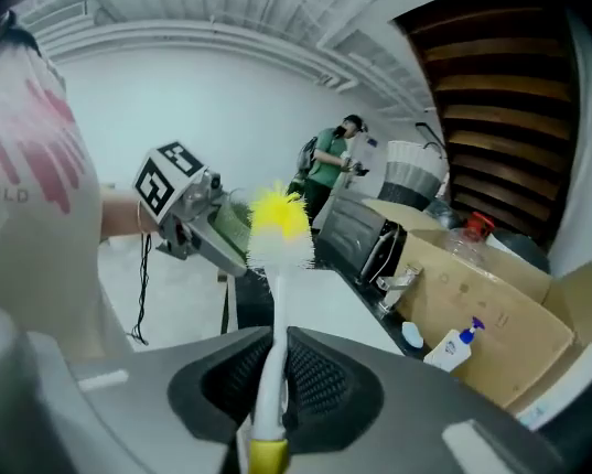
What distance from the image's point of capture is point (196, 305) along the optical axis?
3.675 ft

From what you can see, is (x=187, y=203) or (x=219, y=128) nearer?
(x=187, y=203)

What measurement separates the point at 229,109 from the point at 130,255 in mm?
2134

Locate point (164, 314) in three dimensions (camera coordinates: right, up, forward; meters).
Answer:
(-0.977, -0.575, 0.950)

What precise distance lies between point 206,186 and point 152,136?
2526mm

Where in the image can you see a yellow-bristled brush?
(277, 290)

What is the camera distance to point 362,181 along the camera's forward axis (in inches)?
112.44

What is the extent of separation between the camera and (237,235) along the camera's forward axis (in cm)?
18.7

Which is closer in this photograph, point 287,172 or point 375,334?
point 375,334

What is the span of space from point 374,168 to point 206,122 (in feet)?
9.092

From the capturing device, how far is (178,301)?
1092 mm

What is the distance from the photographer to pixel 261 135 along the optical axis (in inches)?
80.06

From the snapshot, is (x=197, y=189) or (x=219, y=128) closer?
(x=197, y=189)

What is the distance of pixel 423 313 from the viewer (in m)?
0.398

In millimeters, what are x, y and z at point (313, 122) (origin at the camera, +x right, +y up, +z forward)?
(276, 1668, 2190)

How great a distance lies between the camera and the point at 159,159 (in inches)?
5.16

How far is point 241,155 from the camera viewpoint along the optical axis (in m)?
2.045

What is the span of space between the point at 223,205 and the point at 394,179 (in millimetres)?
1106
